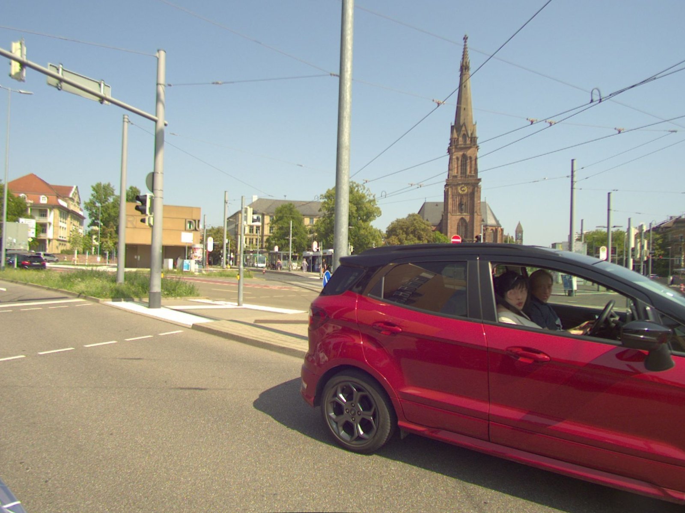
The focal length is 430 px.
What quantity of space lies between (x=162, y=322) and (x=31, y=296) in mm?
8775

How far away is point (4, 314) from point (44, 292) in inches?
278

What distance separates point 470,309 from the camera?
3.67 m

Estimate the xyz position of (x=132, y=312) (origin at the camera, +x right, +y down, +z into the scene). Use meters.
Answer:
(-5.63, 1.46, 11.10)

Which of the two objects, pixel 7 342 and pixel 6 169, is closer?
pixel 7 342

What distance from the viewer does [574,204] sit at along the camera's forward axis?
25.4 meters

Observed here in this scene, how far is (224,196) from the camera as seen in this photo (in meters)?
36.1

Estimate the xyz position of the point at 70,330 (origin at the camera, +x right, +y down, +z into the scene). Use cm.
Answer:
(-552, 146, 836)

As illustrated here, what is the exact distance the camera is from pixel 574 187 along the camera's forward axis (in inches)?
1000

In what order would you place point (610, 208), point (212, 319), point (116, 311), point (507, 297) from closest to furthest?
point (507, 297) → point (212, 319) → point (116, 311) → point (610, 208)

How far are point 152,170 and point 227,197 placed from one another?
82.4ft

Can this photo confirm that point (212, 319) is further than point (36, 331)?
Yes

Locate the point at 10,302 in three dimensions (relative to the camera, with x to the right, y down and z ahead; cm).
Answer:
(-1046, 141, 1285)

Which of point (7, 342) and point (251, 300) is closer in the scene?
point (7, 342)

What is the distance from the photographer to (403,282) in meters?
3.22

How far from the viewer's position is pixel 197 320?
32.4 ft

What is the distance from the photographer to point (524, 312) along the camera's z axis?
4014 mm

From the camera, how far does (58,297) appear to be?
47.2 ft

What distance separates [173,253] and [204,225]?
5291mm

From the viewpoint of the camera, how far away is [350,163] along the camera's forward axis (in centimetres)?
675

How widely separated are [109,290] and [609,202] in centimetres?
3431

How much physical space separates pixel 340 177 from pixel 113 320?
21.8 feet

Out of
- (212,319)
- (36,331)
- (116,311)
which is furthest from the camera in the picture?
(116,311)
